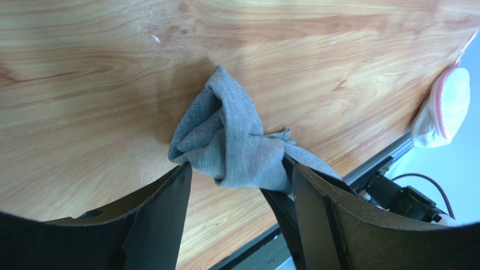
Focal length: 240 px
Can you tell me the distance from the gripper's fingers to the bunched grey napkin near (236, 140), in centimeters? approx 1.8 centimeters
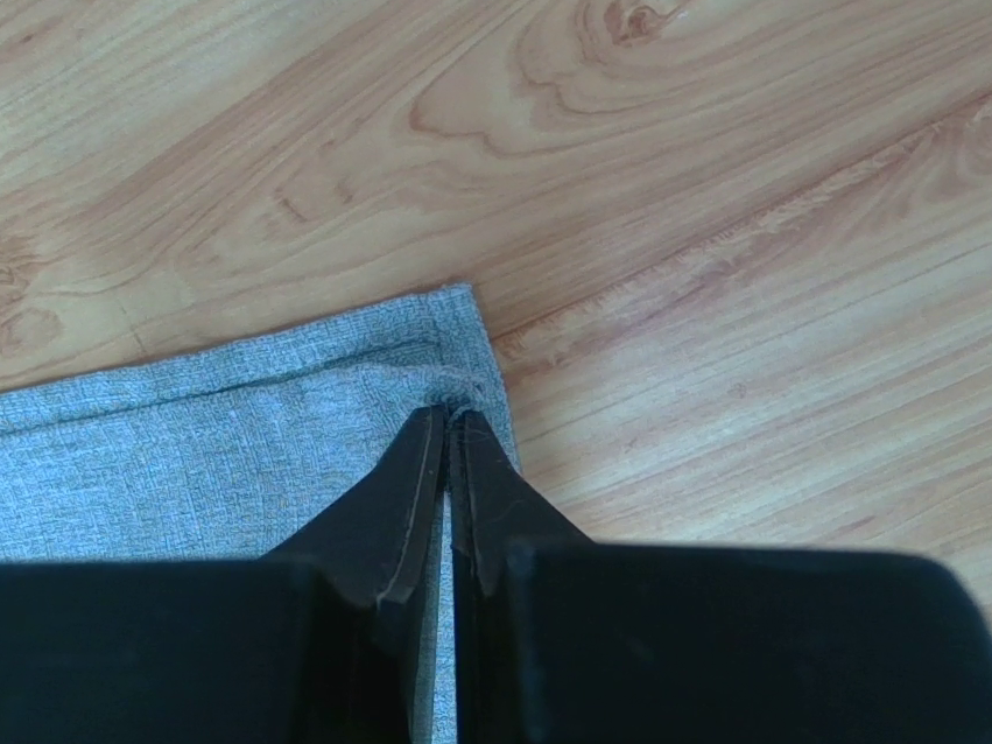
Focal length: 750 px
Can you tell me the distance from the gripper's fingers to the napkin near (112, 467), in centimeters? approx 8.2 centimeters
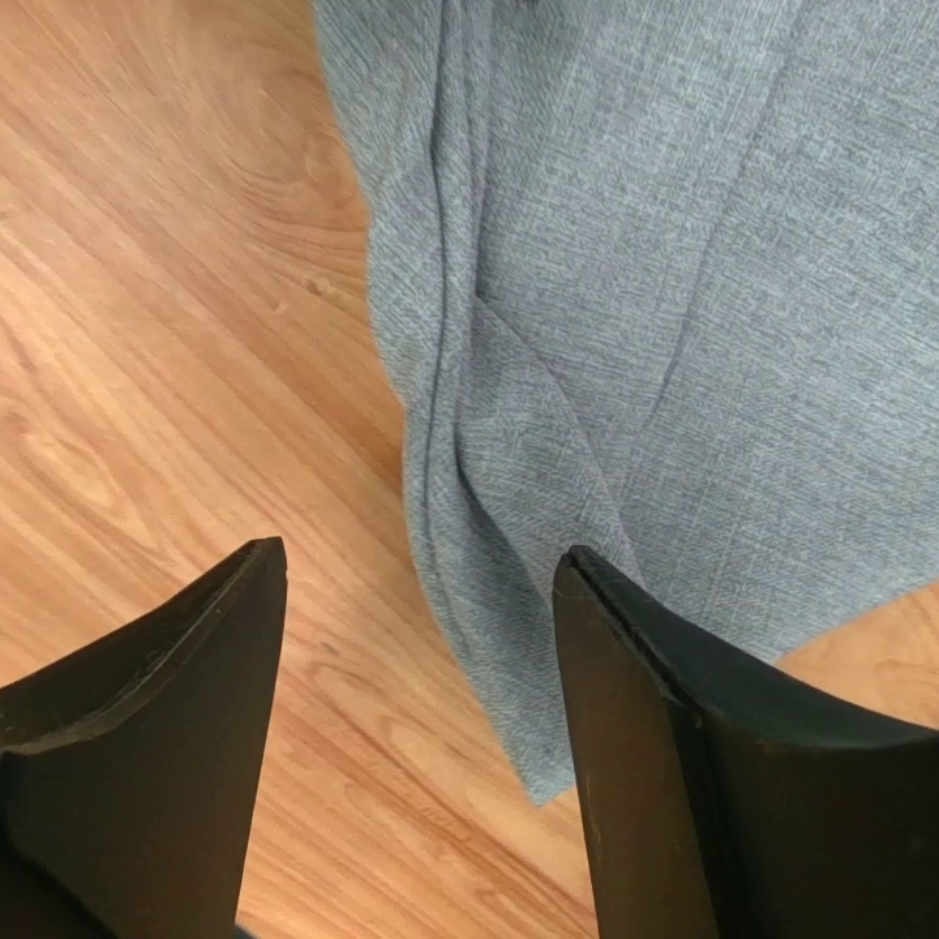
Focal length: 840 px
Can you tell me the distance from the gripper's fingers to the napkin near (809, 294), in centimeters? approx 11.8 centimeters
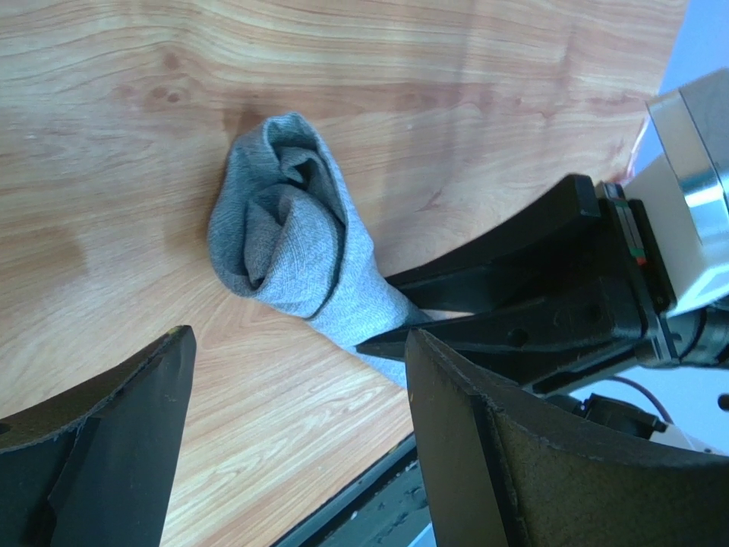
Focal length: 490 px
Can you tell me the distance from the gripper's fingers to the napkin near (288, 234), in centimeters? approx 5.0 centimeters
